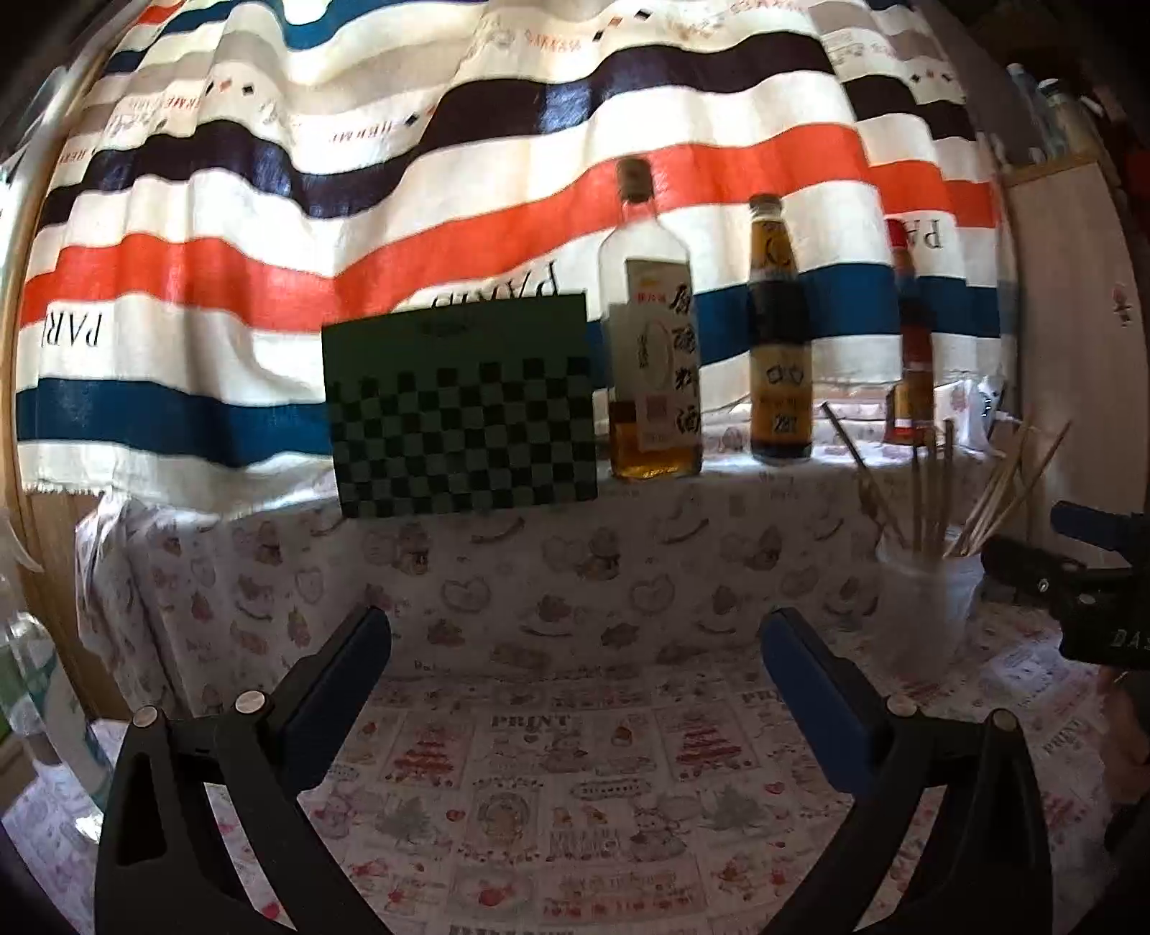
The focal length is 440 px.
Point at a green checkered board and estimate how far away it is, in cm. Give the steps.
Pixel: (497, 433)
Edges: (456, 366), (470, 510)
Apparent size = sqrt((470 - 456)^2 + (510 - 366)^2) = 145 px
Physical size ≈ 9.0 cm
Depth = focal length * physical size / apparent size = 440 * 9.0 / 145 = 27.3 cm
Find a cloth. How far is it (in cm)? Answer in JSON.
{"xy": [269, 170], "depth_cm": 25.9}
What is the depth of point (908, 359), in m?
0.347
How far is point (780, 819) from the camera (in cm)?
15.8
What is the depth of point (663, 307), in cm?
29.3
